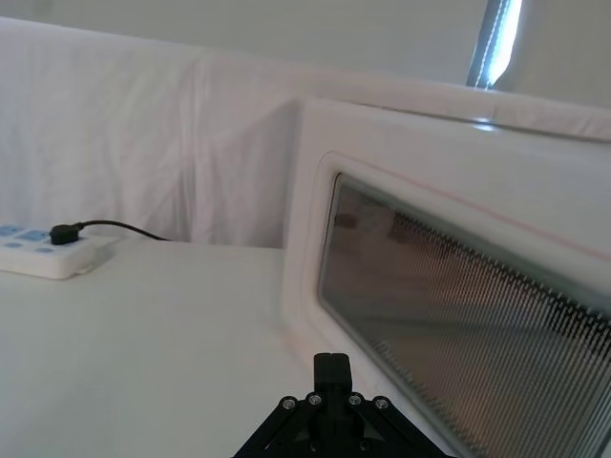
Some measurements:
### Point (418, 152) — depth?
Around 9.8 inches.

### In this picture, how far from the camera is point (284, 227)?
Around 27.1 inches.

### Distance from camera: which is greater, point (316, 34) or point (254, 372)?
Point (316, 34).

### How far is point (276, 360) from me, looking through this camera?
Around 14.8 inches.

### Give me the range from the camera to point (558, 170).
Around 6.9 inches.

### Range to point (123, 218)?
Around 25.3 inches.

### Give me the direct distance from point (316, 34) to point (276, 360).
Around 27.5 inches.

